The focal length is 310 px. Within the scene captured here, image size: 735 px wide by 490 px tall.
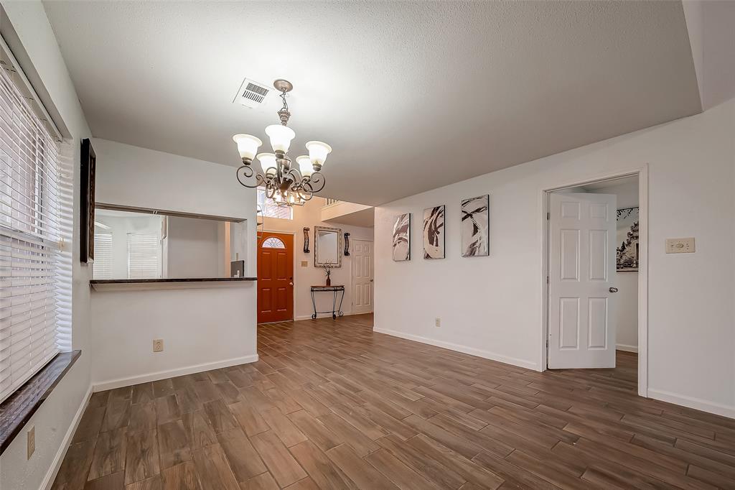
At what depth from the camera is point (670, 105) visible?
237 cm

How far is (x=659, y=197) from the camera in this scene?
2686mm

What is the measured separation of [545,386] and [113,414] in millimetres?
3683

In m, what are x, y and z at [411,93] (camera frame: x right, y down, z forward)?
(0.31, -1.06, 2.18)

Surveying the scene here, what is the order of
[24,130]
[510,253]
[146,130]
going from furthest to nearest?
[510,253] > [146,130] > [24,130]

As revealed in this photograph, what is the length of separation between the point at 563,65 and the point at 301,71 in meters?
1.60

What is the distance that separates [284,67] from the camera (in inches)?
74.7

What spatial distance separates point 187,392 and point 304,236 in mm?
4521

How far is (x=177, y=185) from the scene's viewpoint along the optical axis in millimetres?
3381

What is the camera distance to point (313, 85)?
207 cm

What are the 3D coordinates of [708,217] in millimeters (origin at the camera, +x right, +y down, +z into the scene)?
(2674, -216, 2445)

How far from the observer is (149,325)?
124 inches

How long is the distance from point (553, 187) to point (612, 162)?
1.81ft

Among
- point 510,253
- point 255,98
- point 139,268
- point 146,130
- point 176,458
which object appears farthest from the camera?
point 139,268

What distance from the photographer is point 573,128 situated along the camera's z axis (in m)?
2.73

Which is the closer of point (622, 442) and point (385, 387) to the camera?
point (622, 442)

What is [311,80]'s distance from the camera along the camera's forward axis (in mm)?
2021

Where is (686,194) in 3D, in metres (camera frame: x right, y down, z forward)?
(2.61, -0.41, 2.55)

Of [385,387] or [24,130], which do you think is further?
[385,387]

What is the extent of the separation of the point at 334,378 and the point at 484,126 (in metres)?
2.78

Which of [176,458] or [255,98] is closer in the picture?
[176,458]

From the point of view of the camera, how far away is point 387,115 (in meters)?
2.49

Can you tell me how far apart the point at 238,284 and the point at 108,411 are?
1605mm
